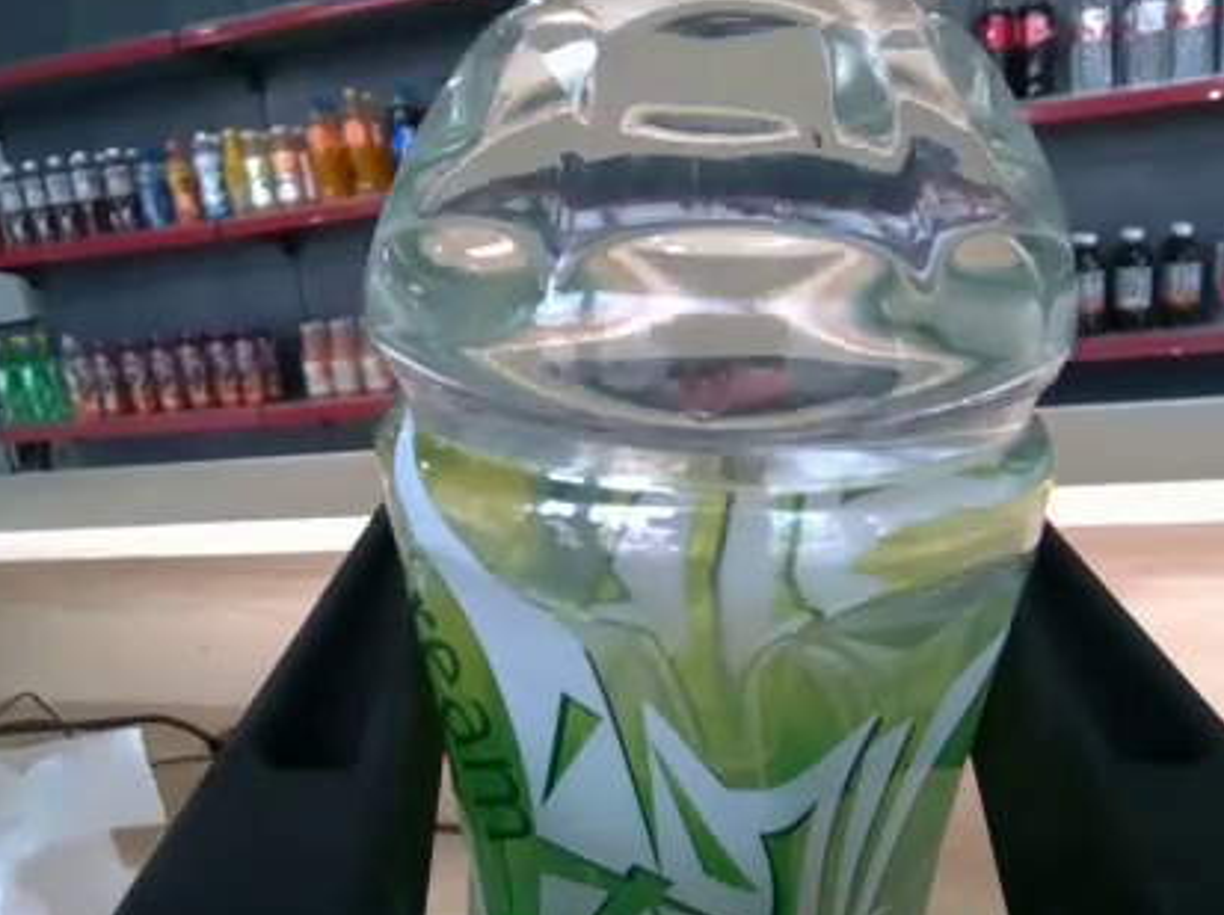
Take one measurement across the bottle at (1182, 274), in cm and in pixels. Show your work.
Actual span: about 17.0 cm
Edges: (1182, 223), (1182, 324)
Span in pixels = 324 - 223 = 101 px
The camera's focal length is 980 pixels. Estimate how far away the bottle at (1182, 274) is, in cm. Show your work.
Distance = focal length * actual span / span in pixels = 980 * 17.0 / 101 = 165.0 cm
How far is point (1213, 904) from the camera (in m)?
0.068
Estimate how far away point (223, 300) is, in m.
2.206
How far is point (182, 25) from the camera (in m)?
2.002
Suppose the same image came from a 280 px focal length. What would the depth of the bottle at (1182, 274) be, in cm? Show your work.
Distance = focal length * actual span / span in pixels = 280 * 17.0 / 101 = 47.1 cm
